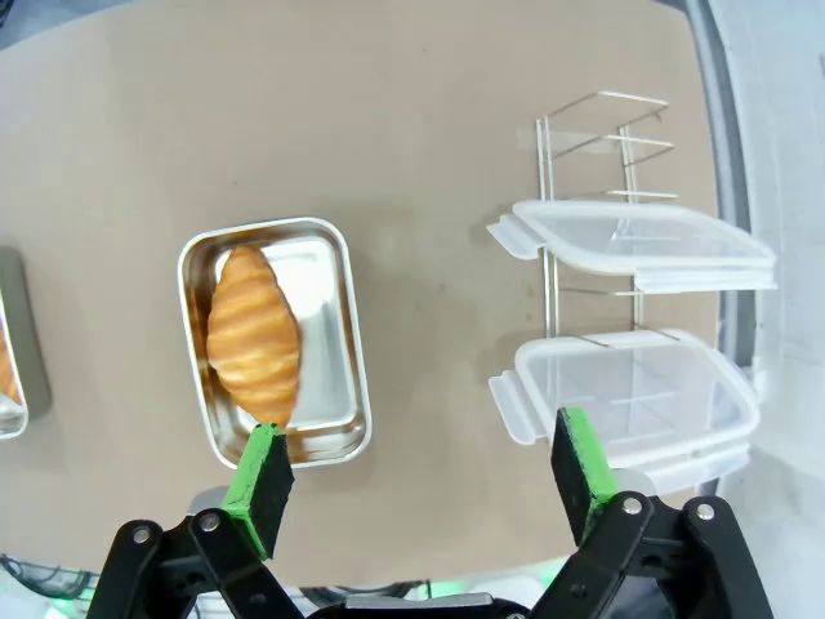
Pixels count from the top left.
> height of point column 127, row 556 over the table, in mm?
311 millimeters.
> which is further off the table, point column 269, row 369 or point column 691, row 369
Point column 691, row 369.
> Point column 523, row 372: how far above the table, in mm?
69 millimeters.
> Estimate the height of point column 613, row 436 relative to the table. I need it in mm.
133 millimeters.
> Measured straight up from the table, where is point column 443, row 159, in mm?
0 millimeters.
